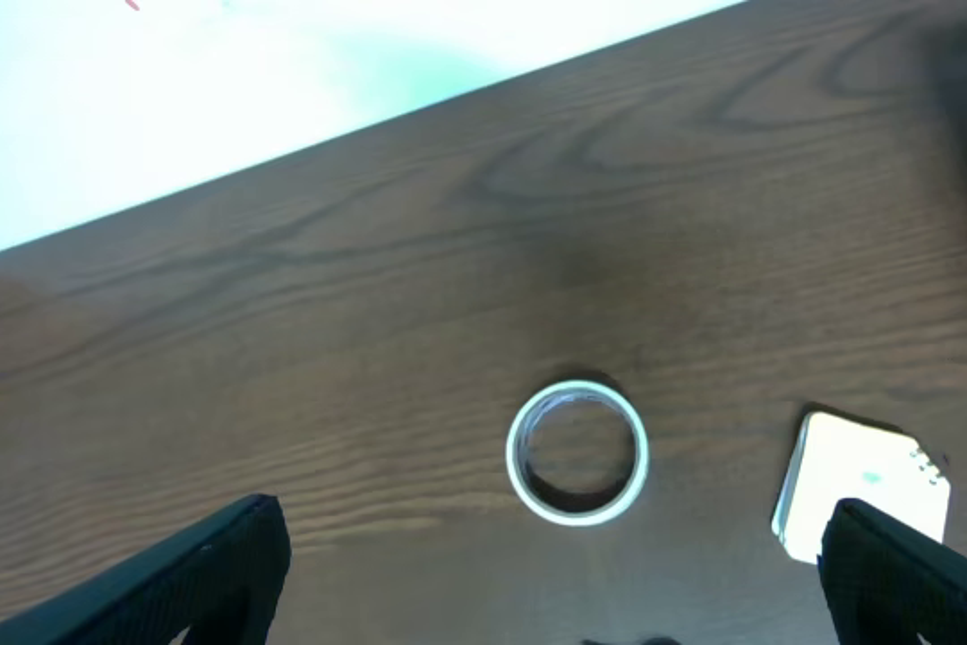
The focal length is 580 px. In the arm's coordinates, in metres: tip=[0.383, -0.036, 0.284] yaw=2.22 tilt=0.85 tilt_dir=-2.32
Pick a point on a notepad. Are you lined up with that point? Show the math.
Notepad: at (864, 463)
Going straight down, the gripper lands at: (636, 546)
Error right in the picture ≈ 0.135 m
Error up in the picture ≈ 0.046 m
Picture right, in the arm's axes = (cos(yaw), sin(yaw)) = (cos(2.22), sin(2.22)) = (-0.605, 0.797)
Picture up, in the arm's axes = (-sin(yaw), cos(yaw)) = (-0.797, -0.605)
Move = error right * picture right + error up * picture up = 0.135 * (-0.605, 0.797) + 0.046 * (-0.797, -0.605) = (-0.118, 0.080) m
Target = tip + move = (0.383, -0.036) + (-0.118, 0.080) = (0.265, 0.044) m
Length of the move = sqrt((-0.118)^2 + 0.080^2) = 0.143 m
Lined up (within 0.02 m)? 0.143 >= 0.02, so no
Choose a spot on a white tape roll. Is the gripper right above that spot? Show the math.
White tape roll: at (570, 391)
Going straight down, the gripper lands at: (636, 546)
Error right in the picture ≈ -0.038 m
Error up in the picture ≈ 0.095 m
Picture right, in the arm's axes = (cos(yaw), sin(yaw)) = (cos(2.22), sin(2.22)) = (-0.605, 0.797)
Picture up, in the arm's axes = (-sin(yaw), cos(yaw)) = (-0.797, -0.605)
Move = error right * picture right + error up * picture up = -0.038 * (-0.605, 0.797) + 0.095 * (-0.797, -0.605) = (-0.053, -0.088) m
Target = tip + move = (0.383, -0.036) + (-0.053, -0.088) = (0.330, -0.124) m
Length of the move = sqrt((-0.053)^2 + (-0.088)^2) = 0.103 m
Lined up (within 0.02 m)? 0.103 >= 0.02, so no
